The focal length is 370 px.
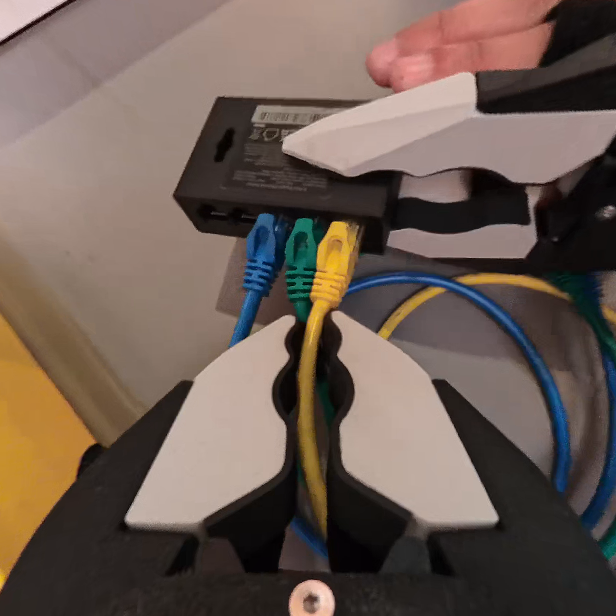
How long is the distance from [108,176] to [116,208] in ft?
0.072

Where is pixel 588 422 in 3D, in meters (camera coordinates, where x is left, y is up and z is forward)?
(-0.145, -0.060, 0.181)

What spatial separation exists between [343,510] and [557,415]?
161 mm

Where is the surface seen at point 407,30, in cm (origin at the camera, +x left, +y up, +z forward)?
(-3.4, 9.2, 13.5)

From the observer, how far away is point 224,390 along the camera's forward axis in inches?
3.54

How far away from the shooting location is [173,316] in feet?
0.668

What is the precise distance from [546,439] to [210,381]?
0.177 meters

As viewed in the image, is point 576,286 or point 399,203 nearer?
point 399,203

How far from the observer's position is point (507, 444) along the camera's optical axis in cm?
7.3

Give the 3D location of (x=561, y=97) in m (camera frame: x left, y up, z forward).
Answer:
(-0.067, 0.055, 0.104)

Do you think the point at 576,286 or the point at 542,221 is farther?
the point at 576,286

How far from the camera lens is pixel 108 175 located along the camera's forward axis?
0.230 meters

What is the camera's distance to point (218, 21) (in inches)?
10.29

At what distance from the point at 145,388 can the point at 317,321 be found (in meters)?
0.117

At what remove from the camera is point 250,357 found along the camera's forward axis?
0.102 meters

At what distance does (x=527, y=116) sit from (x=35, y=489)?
0.606ft

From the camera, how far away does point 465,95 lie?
0.111 meters

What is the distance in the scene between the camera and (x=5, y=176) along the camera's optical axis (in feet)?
0.758

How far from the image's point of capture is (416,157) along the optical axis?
0.125 metres

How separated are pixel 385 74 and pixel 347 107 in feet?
0.061
